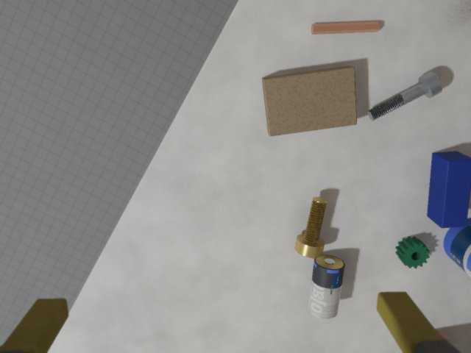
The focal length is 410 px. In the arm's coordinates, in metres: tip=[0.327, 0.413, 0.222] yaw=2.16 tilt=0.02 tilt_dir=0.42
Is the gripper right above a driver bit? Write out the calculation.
Driver bit: at (345, 28)
Going straight down, the gripper lands at: (223, 134)
Error right in the picture ≈ 0.114 m
Error up in the picture ≈ 0.101 m
Picture right, in the arm's axes = (cos(yaw), sin(yaw)) = (cos(2.16), sin(2.16)) = (-0.556, 0.831)
Picture up, in the arm's axes = (-sin(yaw), cos(yaw)) = (-0.831, -0.556)
Move = error right · picture right + error up · picture up = 0.114 · (-0.556, 0.831) + 0.101 · (-0.831, -0.556) = (-0.147, 0.039) m
Goal = tip + move = (0.327, 0.413) + (-0.147, 0.039) = (0.180, 0.452) m
Distance to move = √((-0.147)² + 0.039²) = 0.152 m
Lined up (within 0.02 m)? 0.152 ≥ 0.02, so no
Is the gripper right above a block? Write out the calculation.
Block: at (450, 189)
Going straight down, the gripper lands at: (223, 134)
Error right in the picture ≈ 0.224 m
Error up in the picture ≈ -0.050 m
Picture right, in the arm's axes = (cos(yaw), sin(yaw)) = (cos(2.16), sin(2.16)) = (-0.556, 0.831)
Picture up, in the arm's axes = (-sin(yaw), cos(yaw)) = (-0.831, -0.556)
Move = error right · picture right + error up · picture up = 0.224 · (-0.556, 0.831) + (-0.050) · (-0.831, -0.556) = (-0.083, 0.214) m
Goal = tip + move = (0.327, 0.413) + (-0.083, 0.214) = (0.244, 0.627) m
Distance to move = √((-0.083)² + 0.214²) = 0.230 m
Lined up (within 0.02 m)? 0.230 ≥ 0.02, so no
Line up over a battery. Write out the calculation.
Battery: at (326, 286)
Going straight down, the gripper lands at: (223, 134)
Error right in the picture ≈ 0.108 m
Error up in the picture ≈ -0.159 m
Picture right, in the arm's axes = (cos(yaw), sin(yaw)) = (cos(2.16), sin(2.16)) = (-0.556, 0.831)
Picture up, in the arm's axes = (-sin(yaw), cos(yaw)) = (-0.831, -0.556)
Move = error right · picture right + error up · picture up = 0.108 · (-0.556, 0.831) + (-0.159) · (-0.831, -0.556) = (0.072, 0.178) m
Goal = tip + move = (0.327, 0.413) + (0.072, 0.178) = (0.399, 0.591) m
Distance to move = √(0.072² + 0.178²) = 0.192 m
Lined up before the move (within 0.02 m)? 0.192 ≥ 0.02, so no
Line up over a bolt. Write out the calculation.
Bolt: at (311, 237)
Going straight down, the gripper lands at: (223, 134)
Error right in the picture ≈ 0.092 m
Error up in the picture ≈ -0.107 m
Picture right, in the arm's axes = (cos(yaw), sin(yaw)) = (cos(2.16), sin(2.16)) = (-0.556, 0.831)
Picture up, in the arm's axes = (-sin(yaw), cos(yaw)) = (-0.831, -0.556)
Move = error right · picture right + error up · picture up = 0.092 · (-0.556, 0.831) + (-0.107) · (-0.831, -0.556) = (0.038, 0.136) m
Goal = tip + move = (0.327, 0.413) + (0.038, 0.136) = (0.365, 0.549) m
Distance to move = √(0.038² + 0.136²) = 0.141 m
Lined up before the move (within 0.02 m)? 0.141 ≥ 0.02, so no
